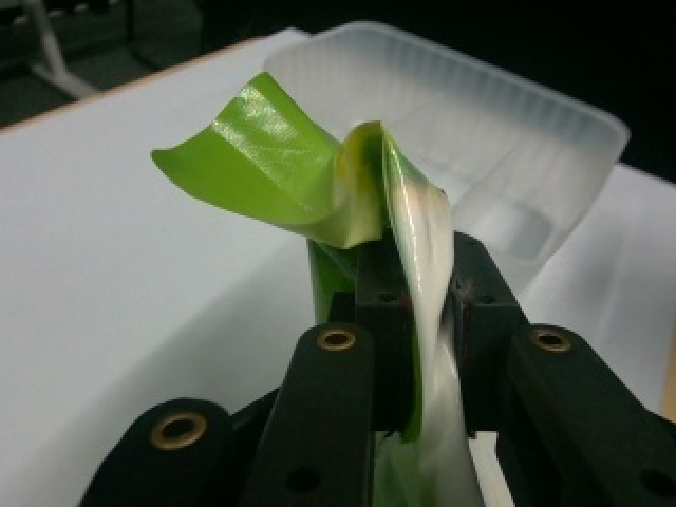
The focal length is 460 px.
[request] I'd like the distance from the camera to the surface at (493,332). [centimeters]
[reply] 7.3 cm.
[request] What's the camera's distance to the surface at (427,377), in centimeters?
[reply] 7.2 cm.
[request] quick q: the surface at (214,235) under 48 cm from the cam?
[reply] Yes.
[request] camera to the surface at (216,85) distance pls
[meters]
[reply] 0.468 m.
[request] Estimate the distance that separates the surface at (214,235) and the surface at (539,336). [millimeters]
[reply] 281 mm.
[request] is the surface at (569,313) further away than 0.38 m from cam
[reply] No.
